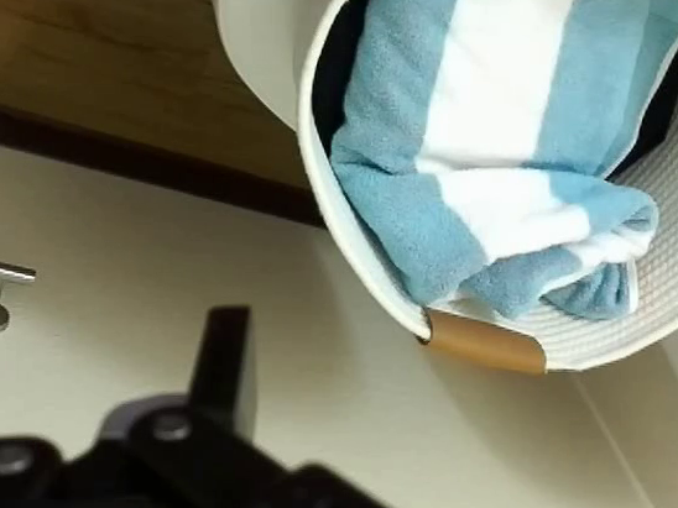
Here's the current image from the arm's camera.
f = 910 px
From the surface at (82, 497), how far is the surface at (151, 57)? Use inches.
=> 54.5 in.
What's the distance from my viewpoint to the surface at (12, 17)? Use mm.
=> 1346 mm.
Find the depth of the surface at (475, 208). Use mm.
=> 729 mm.
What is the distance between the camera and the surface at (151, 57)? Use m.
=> 1.426 m.
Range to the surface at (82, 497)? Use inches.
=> 4.3 in.
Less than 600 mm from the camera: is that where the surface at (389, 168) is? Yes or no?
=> No.
